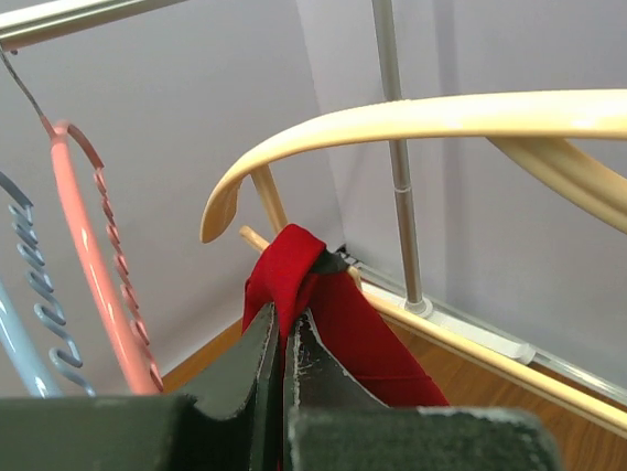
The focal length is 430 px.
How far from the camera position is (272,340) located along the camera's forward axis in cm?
10.7

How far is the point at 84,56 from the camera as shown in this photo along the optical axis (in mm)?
532

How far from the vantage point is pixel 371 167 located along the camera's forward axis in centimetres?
77.0

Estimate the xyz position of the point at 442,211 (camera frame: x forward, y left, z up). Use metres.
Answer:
(0.687, -0.206, 0.038)

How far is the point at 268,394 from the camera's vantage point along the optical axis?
0.078 m

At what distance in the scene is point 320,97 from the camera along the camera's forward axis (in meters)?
0.780

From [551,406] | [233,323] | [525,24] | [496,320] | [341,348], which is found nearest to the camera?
[341,348]

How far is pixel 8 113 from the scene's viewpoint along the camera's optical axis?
0.495 meters

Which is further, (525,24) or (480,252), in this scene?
(480,252)

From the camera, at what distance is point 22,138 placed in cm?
51.2

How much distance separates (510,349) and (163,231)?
55.2 cm

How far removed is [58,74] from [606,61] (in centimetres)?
60.6

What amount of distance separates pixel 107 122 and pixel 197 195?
173 millimetres

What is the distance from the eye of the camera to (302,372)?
8.6 cm

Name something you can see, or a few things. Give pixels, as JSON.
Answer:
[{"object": "wooden hanger", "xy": [447, 115]}]

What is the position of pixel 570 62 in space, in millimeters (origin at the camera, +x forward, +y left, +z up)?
(447, -267, 180)

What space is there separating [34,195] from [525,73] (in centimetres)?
61.0

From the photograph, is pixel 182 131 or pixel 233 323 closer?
pixel 182 131
